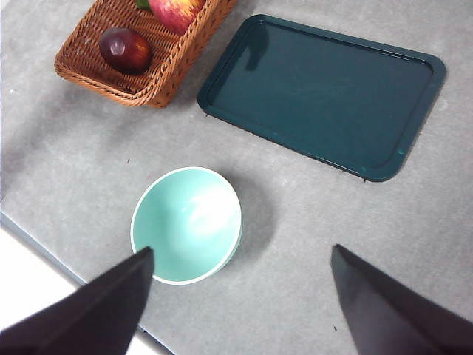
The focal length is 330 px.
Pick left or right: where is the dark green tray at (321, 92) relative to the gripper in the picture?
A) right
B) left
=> A
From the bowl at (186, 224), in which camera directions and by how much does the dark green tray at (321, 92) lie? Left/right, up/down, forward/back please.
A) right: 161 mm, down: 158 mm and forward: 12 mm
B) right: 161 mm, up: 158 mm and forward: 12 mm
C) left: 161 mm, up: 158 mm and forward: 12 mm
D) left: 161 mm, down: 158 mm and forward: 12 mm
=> B
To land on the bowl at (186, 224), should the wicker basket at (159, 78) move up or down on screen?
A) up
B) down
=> B
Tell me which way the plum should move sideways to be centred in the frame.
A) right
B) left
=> A
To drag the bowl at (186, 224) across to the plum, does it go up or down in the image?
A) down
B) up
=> B
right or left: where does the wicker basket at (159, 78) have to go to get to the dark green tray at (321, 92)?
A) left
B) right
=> B
